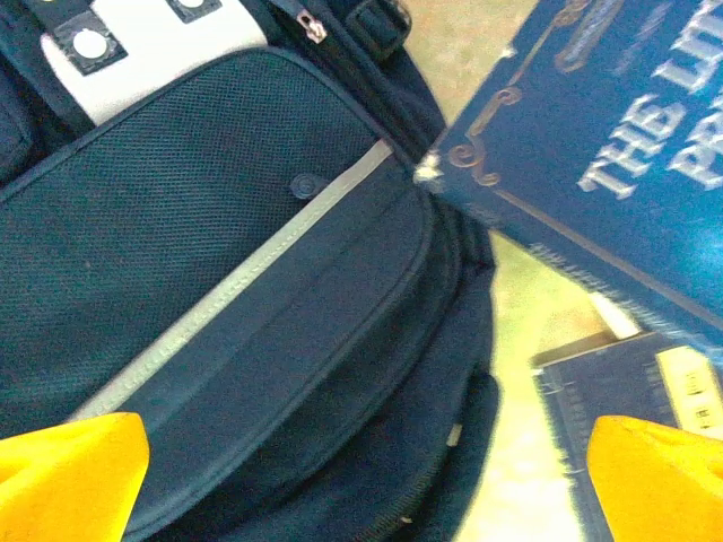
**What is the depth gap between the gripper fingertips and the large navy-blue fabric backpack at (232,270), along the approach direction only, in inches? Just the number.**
4.5

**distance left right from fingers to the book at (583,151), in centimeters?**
6.5 right

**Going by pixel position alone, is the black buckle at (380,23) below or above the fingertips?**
above

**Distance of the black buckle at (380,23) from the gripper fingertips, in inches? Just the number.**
9.6

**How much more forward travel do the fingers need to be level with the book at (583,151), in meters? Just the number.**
0.067

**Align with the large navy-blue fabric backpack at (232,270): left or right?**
left

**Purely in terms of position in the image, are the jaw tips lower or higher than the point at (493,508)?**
higher

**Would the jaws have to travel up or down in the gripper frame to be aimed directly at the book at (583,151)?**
up

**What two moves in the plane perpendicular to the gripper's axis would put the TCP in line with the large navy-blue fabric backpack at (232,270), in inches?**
2.6 left, then 1.2 down

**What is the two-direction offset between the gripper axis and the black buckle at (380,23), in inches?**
0.2 right, then 2.9 up

